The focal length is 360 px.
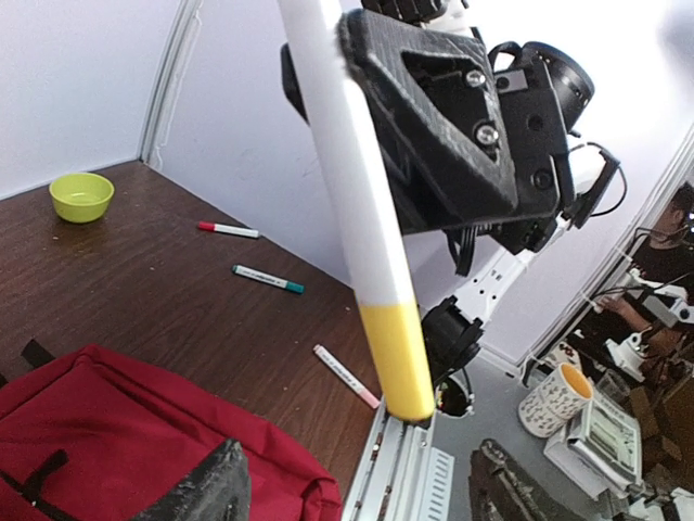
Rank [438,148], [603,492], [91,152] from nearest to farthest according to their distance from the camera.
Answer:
[438,148] → [603,492] → [91,152]

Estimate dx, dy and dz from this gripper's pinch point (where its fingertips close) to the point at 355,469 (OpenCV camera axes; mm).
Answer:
(-3, 177, 289)

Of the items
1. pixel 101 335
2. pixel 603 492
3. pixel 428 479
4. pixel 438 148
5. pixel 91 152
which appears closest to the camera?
pixel 438 148

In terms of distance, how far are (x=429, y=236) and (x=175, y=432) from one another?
21.88 inches

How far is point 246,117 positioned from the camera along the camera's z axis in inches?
27.29

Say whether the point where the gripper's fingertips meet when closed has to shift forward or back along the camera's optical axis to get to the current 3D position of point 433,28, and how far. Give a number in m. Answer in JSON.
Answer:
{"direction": "forward", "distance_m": 0.045}

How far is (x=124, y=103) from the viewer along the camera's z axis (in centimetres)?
62.6

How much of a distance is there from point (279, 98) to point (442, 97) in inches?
25.39

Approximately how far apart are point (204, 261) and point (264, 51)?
43.4 centimetres

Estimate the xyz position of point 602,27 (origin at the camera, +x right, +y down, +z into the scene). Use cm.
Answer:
(43.6, -43.2, 44.5)

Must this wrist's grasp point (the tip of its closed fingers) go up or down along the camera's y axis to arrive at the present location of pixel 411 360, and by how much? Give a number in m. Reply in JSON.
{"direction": "up", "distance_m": 0.033}

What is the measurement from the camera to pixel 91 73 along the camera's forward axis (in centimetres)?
49.9

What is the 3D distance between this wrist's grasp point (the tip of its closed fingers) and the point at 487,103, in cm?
11.6

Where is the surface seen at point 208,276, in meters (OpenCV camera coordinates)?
(-0.230, 0.007, 0.538)

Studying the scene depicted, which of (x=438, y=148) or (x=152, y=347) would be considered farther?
(x=152, y=347)

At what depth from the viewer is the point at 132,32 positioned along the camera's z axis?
53.1cm

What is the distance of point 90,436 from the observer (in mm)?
200

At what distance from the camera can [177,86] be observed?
70.6 centimetres

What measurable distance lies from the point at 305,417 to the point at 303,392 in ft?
0.125

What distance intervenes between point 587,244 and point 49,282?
2.899ft

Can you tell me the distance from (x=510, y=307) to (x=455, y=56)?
67.5 centimetres

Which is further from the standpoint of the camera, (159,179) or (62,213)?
(159,179)

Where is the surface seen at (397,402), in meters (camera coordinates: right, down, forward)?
(0.009, 0.030, 0.080)

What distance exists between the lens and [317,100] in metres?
0.066

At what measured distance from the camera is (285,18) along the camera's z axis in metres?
0.064

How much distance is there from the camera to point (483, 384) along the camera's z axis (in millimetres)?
621

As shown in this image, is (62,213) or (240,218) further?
(240,218)
